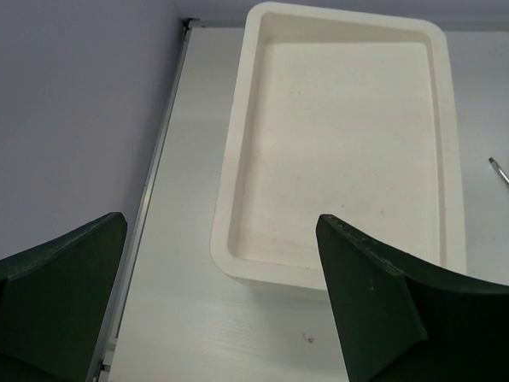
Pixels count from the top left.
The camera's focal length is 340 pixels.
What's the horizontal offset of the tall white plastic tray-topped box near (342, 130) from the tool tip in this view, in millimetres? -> right by 107 millimetres
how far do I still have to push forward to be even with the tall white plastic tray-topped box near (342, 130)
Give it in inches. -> 5.9 inches
